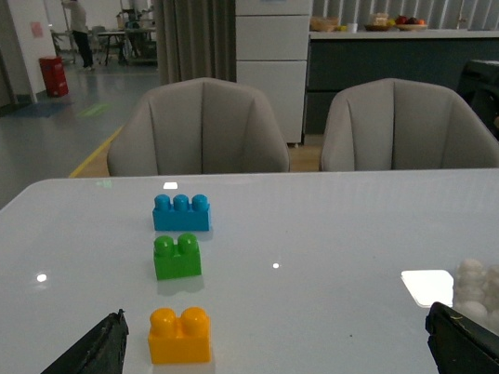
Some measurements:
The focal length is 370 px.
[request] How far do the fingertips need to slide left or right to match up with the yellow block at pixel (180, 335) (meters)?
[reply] left 0.062 m
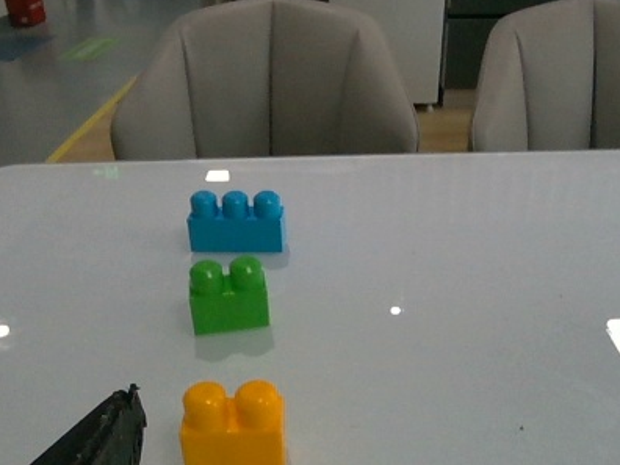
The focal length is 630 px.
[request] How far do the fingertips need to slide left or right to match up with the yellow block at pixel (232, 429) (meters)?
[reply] left 0.063 m
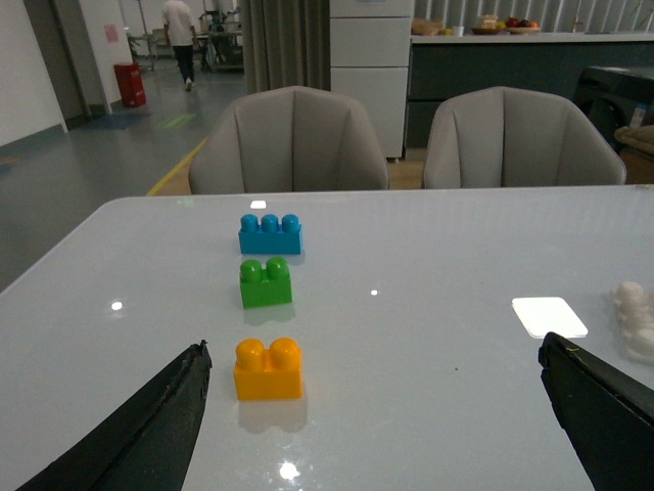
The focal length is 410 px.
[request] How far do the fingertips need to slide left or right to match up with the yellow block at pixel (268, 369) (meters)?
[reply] left 0.063 m
